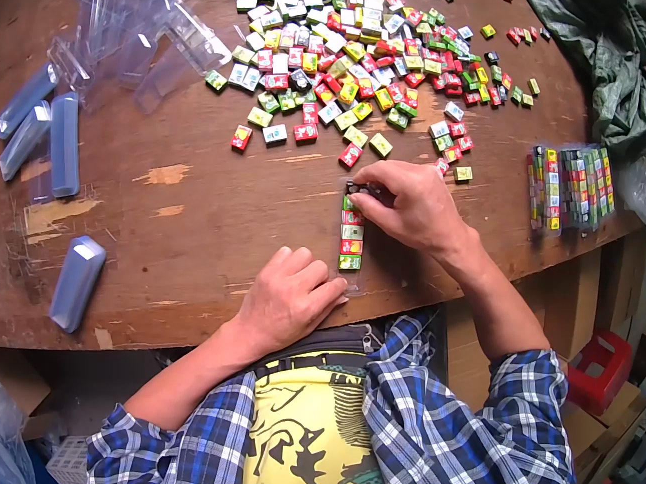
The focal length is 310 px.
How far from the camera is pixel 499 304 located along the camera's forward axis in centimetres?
29.1

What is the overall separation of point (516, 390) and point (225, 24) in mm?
537

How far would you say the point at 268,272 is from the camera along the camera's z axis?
0.320 m

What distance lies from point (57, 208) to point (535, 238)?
2.342ft

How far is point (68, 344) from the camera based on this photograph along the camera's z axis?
32.2 cm

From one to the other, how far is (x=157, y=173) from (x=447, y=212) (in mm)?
323

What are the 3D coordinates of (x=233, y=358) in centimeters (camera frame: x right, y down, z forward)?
(-9.5, 12.8, 30.7)

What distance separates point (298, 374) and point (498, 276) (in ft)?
0.776

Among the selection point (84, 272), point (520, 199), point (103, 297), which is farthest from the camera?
point (520, 199)

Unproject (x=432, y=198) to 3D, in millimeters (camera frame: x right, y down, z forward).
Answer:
(104, -40, 278)

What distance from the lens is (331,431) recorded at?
244 millimetres

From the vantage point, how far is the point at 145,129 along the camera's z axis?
308 millimetres

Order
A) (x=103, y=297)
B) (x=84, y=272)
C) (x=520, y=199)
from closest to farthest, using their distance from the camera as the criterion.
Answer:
(x=84, y=272) → (x=103, y=297) → (x=520, y=199)

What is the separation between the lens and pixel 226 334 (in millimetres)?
323

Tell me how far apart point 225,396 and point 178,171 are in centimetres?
25.0

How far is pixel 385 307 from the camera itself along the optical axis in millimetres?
389

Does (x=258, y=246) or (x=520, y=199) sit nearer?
(x=258, y=246)

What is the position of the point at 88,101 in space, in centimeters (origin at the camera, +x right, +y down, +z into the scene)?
(-30.0, -18.4, 28.4)

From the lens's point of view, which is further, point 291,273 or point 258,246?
point 258,246

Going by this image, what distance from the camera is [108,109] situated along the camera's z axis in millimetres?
294

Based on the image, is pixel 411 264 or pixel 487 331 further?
pixel 411 264

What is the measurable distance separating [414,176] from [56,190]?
428 mm

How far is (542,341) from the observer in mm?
285
